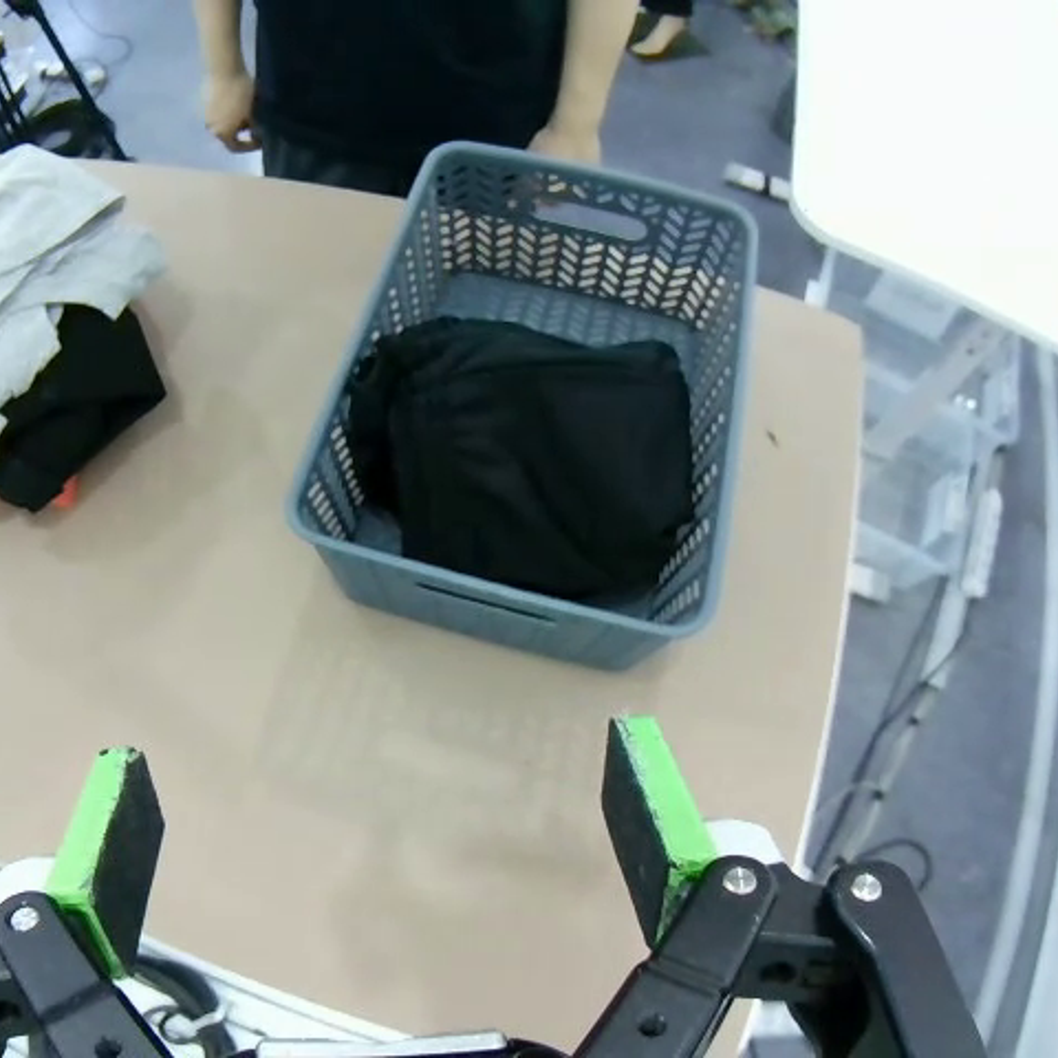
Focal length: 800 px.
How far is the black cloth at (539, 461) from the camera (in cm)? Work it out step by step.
Real size ~ 19.4 cm
Edge pixels: (352, 438), (691, 480)
Apparent size = sqrt((691 - 352)**2 + (480 - 438)**2) = 342 px
Distance from the camera = focal length * real size / apparent size = 800 * 19.4 / 342 = 45.4 cm
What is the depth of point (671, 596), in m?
0.45
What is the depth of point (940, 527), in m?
1.35
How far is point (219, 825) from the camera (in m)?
0.47
